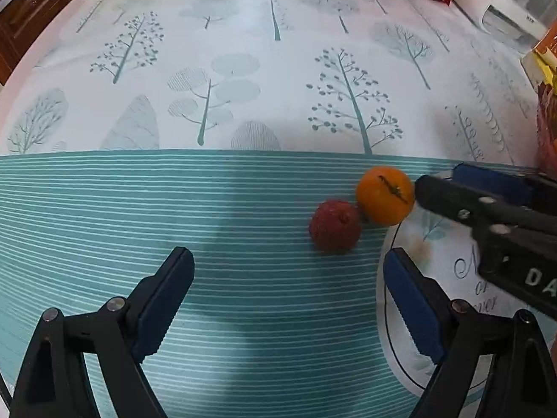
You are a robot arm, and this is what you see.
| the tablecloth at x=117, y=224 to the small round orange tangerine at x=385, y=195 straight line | 175 mm |
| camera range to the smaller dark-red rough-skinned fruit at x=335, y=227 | 142 mm |
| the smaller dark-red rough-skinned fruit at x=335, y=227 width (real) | 31 mm |
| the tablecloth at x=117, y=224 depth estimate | 149 mm |
